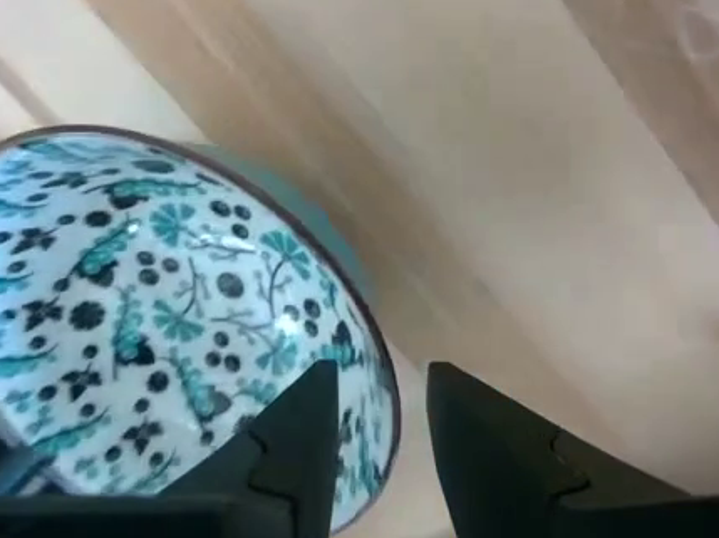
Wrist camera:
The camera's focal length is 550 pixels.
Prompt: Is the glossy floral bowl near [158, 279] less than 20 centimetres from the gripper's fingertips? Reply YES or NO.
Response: YES

